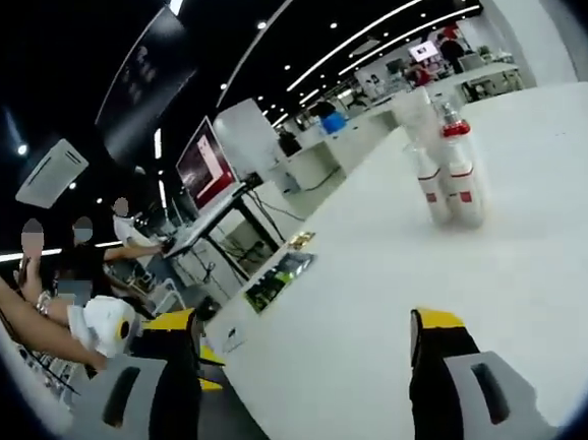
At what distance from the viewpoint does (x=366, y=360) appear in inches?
7.18

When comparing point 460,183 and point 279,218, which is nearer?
point 460,183

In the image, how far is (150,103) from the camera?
0.513 m

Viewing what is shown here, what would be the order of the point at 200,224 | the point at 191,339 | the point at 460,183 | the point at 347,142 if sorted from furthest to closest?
the point at 347,142, the point at 200,224, the point at 460,183, the point at 191,339

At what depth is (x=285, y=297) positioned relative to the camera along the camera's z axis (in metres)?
0.373

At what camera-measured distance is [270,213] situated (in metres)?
2.127

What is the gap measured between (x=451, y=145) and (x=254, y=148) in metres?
4.589

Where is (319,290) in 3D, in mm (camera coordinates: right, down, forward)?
(41, 114, 336)

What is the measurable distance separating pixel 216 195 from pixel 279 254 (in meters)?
0.323

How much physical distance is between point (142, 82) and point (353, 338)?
2.851 ft

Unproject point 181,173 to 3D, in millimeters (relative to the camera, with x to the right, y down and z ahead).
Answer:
(-469, -193, 796)

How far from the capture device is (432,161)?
0.737 feet

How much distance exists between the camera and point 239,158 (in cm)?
459.4

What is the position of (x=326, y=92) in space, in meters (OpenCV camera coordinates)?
(0.794, -3.288, 4.825)

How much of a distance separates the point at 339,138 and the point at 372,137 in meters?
0.490

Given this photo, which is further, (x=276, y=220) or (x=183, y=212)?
(x=276, y=220)

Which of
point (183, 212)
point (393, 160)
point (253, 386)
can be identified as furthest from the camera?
point (183, 212)

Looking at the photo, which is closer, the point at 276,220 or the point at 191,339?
the point at 191,339

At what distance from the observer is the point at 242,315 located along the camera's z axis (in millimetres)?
398

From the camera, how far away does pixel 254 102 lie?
451.7 centimetres

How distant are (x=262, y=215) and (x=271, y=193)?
239 millimetres

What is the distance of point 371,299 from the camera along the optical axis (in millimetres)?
254

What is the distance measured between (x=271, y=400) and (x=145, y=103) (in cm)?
83.4
